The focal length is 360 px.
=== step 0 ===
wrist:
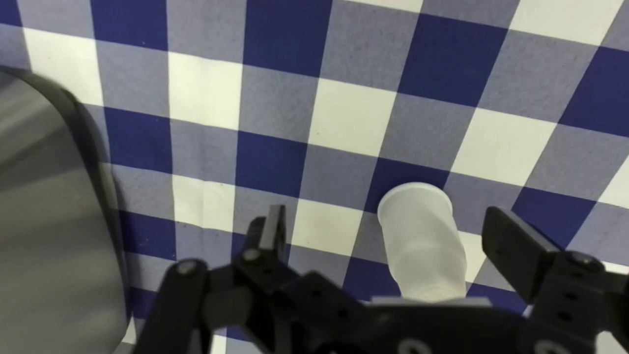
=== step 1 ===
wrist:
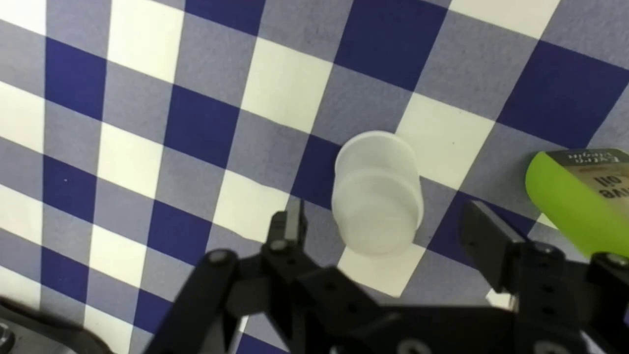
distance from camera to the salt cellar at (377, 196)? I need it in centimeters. 13.9 cm
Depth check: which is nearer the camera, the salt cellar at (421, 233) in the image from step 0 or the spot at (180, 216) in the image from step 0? the salt cellar at (421, 233) in the image from step 0
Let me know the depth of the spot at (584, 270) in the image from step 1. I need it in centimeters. 11.7 cm
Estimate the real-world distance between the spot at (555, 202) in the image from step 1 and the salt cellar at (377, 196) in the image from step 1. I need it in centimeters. 7.7 cm
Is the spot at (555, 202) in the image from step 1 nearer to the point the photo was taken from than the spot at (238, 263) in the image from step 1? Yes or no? no
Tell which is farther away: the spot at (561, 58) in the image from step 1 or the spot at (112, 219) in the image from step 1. the spot at (112, 219) in the image from step 1
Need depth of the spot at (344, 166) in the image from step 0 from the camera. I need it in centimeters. 22.2 cm
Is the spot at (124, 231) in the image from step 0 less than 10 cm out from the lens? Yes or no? no
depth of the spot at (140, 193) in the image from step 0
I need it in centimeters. 25.5 cm
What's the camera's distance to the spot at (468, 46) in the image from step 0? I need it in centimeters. 18.0 cm
